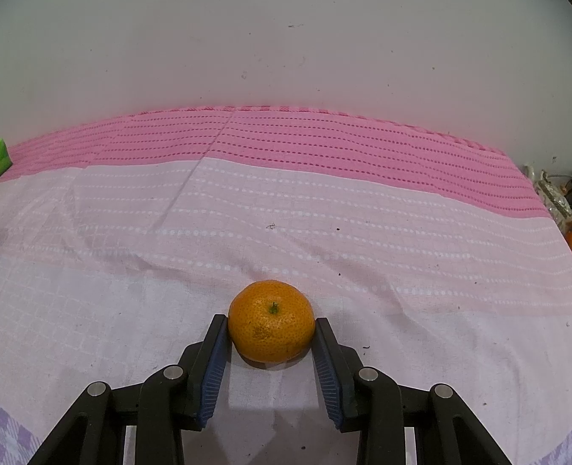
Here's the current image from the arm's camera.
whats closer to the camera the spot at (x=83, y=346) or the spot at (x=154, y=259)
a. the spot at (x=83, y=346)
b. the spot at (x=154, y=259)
a. the spot at (x=83, y=346)
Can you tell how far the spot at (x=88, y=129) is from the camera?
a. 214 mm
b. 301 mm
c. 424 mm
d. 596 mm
b. 301 mm
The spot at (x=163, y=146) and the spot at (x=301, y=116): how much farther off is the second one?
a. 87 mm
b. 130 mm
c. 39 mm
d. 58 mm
d. 58 mm
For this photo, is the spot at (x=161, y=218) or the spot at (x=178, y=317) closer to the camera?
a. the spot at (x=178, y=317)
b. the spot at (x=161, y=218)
a. the spot at (x=178, y=317)
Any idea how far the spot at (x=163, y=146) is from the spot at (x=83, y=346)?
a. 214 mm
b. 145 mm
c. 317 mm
a. 214 mm
